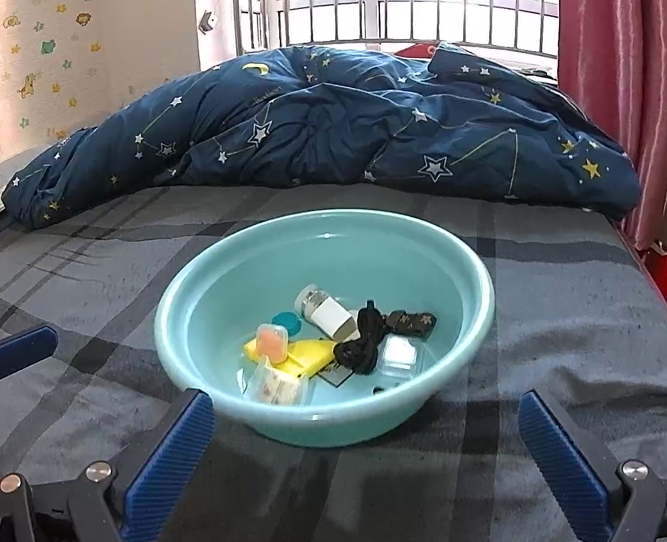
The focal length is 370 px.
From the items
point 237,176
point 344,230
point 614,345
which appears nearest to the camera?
point 614,345

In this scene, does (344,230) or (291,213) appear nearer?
(344,230)

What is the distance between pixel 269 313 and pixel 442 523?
26.8 centimetres

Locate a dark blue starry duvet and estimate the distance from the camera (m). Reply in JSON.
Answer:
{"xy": [350, 132], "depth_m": 0.646}

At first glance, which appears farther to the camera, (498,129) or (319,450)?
(498,129)

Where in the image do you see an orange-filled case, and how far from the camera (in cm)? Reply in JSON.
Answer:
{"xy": [273, 338], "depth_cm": 33.1}

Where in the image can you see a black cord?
(360, 346)

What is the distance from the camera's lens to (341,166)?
26.68 inches

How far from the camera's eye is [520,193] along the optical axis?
0.564 m

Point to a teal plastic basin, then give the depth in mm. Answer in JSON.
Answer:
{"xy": [230, 264], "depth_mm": 368}

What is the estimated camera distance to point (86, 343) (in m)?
0.385

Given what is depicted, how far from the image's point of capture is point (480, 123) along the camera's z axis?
56.3 centimetres

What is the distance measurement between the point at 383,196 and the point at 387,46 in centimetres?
141.2

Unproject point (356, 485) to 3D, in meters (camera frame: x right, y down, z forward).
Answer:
(0.014, 0.150, 0.230)

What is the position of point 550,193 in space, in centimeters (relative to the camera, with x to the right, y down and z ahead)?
(36.2, -13.6, 53.9)

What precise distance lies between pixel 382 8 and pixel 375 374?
1868mm

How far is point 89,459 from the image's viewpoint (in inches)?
9.77

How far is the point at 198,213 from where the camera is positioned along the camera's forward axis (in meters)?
0.674

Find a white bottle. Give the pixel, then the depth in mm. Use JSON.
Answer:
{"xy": [327, 311], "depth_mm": 357}

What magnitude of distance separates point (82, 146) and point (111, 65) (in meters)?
1.121

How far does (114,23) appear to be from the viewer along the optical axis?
51.22 inches

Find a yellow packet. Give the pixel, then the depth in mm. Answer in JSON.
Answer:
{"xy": [309, 354], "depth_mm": 336}

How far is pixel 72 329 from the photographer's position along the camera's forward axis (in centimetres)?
41.5
